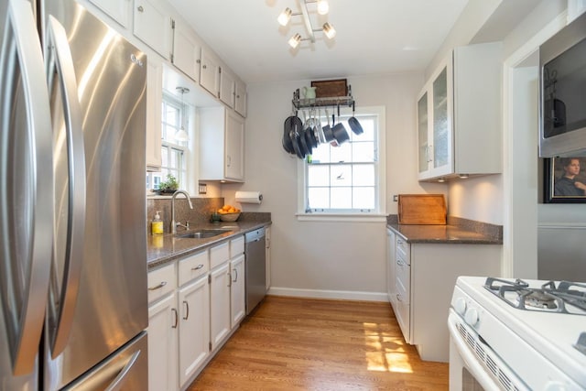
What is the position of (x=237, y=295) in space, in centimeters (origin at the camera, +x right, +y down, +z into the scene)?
(-49, 88, 242)

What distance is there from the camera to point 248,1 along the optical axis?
1.98 meters

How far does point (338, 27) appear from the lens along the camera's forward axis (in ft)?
7.49

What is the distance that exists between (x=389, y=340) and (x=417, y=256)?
2.71 ft

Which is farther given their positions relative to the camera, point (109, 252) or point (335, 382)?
point (335, 382)

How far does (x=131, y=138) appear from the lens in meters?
1.01

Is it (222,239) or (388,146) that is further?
(388,146)

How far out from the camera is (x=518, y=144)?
5.86 feet

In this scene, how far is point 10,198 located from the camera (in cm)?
64

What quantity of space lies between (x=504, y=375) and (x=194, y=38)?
2.76 m

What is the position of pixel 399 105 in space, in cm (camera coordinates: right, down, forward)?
(121, -102, 313)

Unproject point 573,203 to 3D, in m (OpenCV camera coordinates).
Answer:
(2.31, 0.07, 2.26)

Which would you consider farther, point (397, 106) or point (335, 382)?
point (397, 106)

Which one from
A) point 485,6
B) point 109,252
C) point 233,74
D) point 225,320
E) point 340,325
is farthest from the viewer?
point 233,74

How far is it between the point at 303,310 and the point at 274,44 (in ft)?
8.75

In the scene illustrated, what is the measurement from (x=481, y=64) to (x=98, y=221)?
8.05 feet

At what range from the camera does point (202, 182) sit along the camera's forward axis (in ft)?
10.2

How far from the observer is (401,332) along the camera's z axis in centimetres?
244

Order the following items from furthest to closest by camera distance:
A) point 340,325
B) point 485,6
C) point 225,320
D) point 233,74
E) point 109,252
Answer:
point 233,74, point 340,325, point 225,320, point 485,6, point 109,252

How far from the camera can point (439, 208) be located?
9.56ft

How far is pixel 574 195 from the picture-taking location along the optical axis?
2.23 meters

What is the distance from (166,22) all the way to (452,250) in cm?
260

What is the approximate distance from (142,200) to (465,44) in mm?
2347
